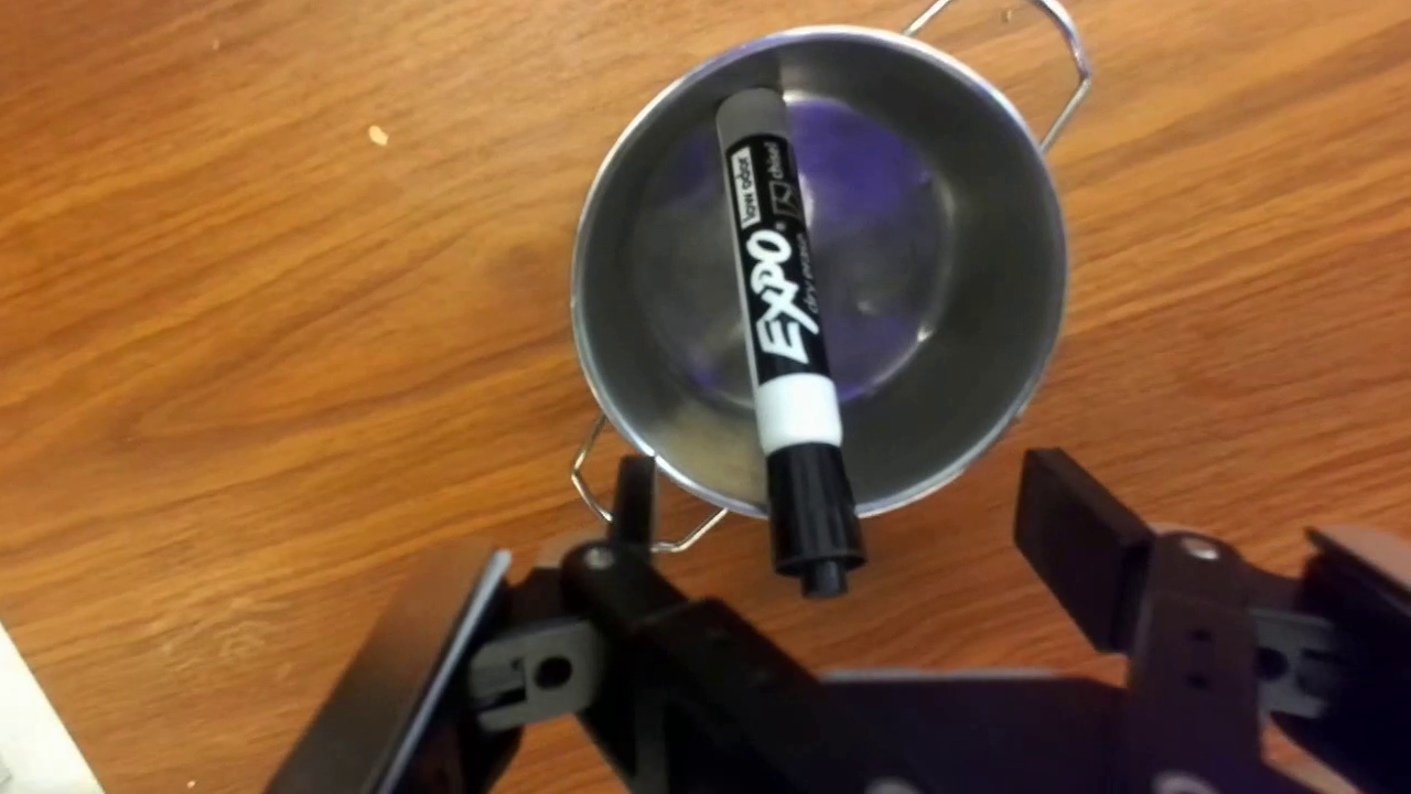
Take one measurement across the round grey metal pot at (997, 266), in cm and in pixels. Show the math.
Physical span ≈ 10.2 cm
Edges: (572, 270), (1066, 270)
Span in pixels = 1066 − 572 = 494 px
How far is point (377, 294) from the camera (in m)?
0.24
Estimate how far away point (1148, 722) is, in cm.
8.0
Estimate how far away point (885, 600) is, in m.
0.25
